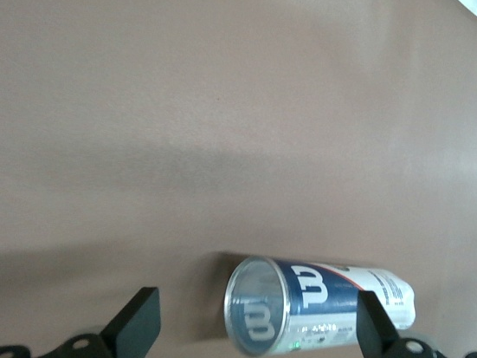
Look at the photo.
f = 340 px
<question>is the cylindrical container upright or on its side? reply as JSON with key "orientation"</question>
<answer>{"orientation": "on its side"}</answer>
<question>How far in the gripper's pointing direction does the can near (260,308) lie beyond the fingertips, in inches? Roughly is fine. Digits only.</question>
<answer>4</answer>
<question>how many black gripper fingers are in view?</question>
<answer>two fingers</answer>
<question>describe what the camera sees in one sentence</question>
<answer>A blue and white cylindrical container with a clear end lies on its side on a plain beige-grey surface, with black gripper fingers at the bottom edge of the view.</answer>
